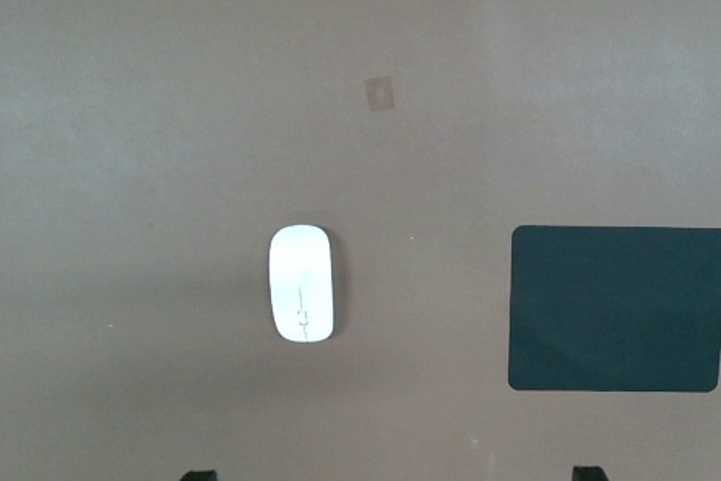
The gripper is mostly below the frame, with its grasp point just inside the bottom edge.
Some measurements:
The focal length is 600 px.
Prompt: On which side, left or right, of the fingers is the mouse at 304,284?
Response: Going by the photo, left.

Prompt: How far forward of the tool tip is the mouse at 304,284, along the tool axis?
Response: 39.8 centimetres more.

